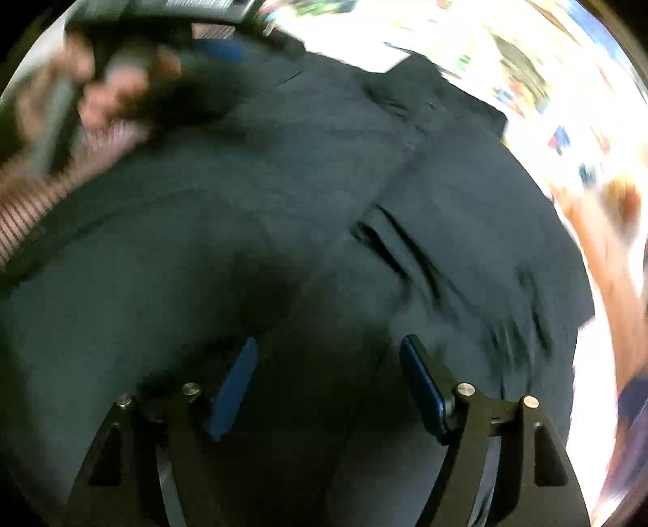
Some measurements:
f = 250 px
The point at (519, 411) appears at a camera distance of 6 centimetres.
